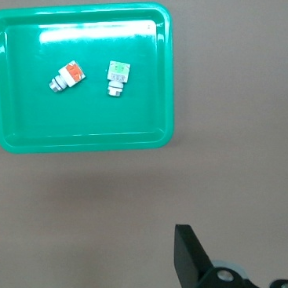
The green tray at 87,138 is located 16.5 inches from the end effector's fingertips.
